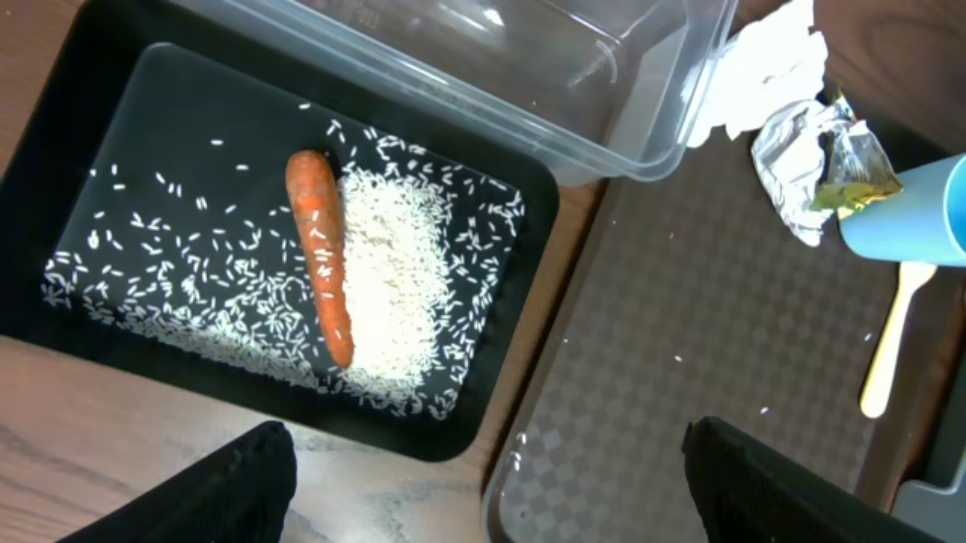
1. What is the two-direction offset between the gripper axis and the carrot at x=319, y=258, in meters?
Left: 0.095 meters and down: 0.044 meters
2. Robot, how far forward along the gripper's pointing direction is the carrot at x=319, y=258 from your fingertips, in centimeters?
18.4 centimeters
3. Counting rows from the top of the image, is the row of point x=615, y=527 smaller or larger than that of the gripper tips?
Larger
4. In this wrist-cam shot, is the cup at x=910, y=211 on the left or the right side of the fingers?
Right
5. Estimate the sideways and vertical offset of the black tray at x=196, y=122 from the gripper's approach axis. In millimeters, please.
Left: 171 millimeters and up: 25 millimeters
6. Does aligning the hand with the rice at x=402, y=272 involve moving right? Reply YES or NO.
NO
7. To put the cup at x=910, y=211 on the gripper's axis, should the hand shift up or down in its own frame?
Down
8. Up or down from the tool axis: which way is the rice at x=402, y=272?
Down
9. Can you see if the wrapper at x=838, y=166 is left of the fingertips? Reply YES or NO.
NO
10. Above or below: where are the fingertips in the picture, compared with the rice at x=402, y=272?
Below
